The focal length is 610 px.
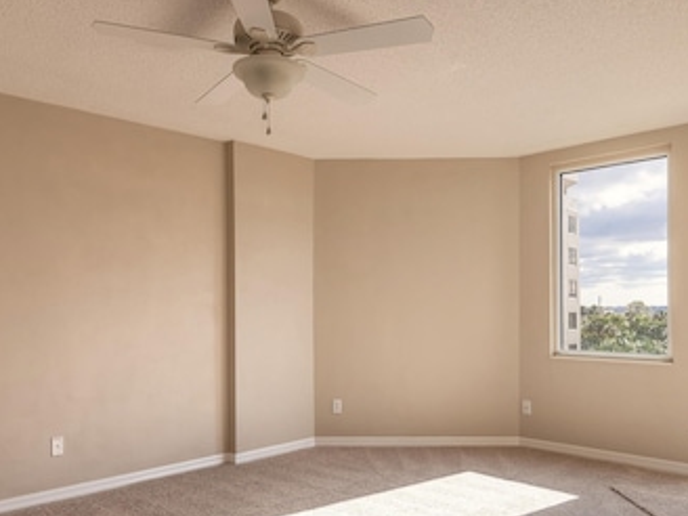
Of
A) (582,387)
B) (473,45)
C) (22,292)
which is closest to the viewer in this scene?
(473,45)

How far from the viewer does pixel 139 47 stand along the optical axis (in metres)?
3.20

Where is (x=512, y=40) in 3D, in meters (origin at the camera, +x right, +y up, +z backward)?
(0.84, 1.07, -3.14)

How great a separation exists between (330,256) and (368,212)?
520 millimetres

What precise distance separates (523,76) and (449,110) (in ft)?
2.22

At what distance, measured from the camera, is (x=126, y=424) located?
4.21m

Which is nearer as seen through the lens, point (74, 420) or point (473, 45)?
point (473, 45)

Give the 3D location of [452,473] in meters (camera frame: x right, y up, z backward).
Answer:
(0.80, -1.61, -4.47)

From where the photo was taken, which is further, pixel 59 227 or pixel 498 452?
pixel 498 452

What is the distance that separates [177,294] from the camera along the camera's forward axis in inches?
181

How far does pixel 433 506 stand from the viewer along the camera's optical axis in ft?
12.1

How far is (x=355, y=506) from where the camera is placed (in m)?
3.70

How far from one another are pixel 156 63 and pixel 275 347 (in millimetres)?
2537

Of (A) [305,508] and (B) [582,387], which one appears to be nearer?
(A) [305,508]

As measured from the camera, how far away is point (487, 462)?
4.75 meters

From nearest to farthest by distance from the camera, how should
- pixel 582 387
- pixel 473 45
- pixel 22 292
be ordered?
pixel 473 45 → pixel 22 292 → pixel 582 387

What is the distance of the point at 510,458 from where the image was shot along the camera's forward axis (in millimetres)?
4889

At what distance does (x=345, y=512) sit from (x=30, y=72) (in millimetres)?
3123

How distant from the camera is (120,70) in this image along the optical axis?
11.4 feet

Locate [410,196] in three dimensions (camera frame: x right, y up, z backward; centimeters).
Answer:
(59, 54, -554)

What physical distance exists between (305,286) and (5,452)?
8.71 ft

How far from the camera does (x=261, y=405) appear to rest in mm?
4961

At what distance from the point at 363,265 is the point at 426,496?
221cm
